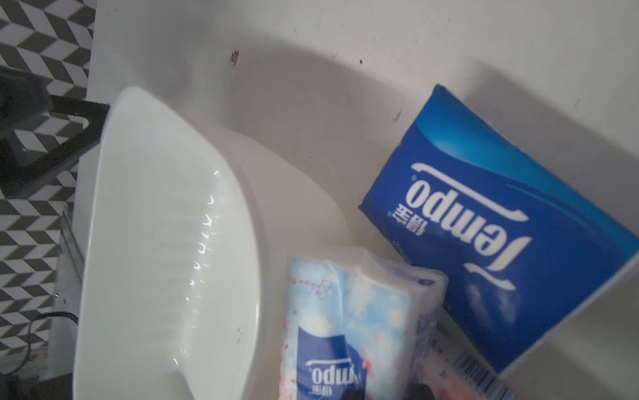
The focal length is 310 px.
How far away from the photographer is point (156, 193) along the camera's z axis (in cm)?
21.3

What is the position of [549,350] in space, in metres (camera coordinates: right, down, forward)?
(0.075, 0.045, 0.089)

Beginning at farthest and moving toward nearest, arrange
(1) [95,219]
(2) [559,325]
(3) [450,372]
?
(1) [95,219], (3) [450,372], (2) [559,325]

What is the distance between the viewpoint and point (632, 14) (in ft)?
0.254

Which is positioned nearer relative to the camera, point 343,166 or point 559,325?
point 559,325

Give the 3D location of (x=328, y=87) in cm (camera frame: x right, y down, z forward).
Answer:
(0.6, -5.1, 15.5)

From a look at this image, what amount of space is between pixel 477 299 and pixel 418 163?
4.2cm

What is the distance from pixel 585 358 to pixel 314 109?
0.473ft

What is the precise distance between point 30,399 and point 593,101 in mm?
473

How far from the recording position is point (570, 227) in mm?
69

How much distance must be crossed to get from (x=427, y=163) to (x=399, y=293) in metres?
0.041

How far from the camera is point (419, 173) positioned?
0.097 meters

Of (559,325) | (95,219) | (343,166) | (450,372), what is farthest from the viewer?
(95,219)

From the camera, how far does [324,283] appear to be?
3.61 inches

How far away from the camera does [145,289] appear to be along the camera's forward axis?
9.36 inches

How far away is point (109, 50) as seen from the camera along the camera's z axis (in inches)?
14.85

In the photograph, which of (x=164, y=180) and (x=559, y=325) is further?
(x=164, y=180)

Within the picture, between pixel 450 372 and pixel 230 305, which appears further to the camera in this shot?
pixel 230 305

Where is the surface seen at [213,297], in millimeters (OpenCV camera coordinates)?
(-74, 66, 229)

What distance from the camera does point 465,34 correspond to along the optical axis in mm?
109

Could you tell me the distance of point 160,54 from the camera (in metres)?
0.282

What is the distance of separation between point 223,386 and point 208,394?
0.082ft

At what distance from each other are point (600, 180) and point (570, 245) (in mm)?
29
